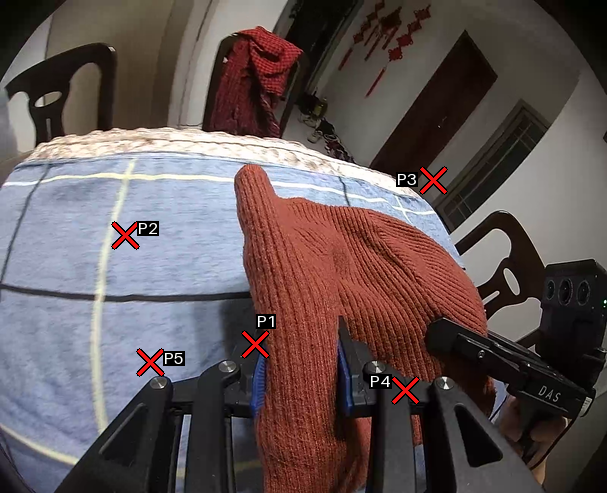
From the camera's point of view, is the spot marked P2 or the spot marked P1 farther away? The spot marked P2 sits farther back.
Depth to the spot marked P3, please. 2458 mm.
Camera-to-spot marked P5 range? That's 150 mm.
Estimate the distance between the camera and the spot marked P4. Estimated at 64 mm.
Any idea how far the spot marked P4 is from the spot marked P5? Roughly 185 mm in a straight line.
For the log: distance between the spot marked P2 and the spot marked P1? Approximately 202 mm.
